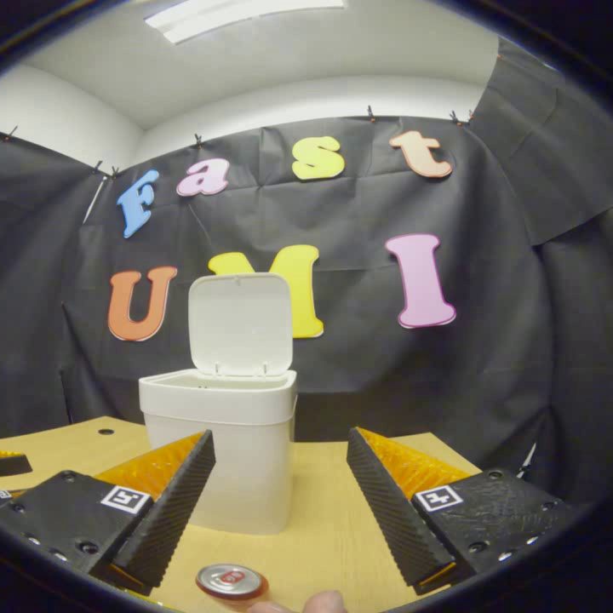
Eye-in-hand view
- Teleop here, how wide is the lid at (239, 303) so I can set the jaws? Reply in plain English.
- That'd be about 19.2 cm.
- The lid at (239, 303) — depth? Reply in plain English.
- Looks like 48.3 cm.
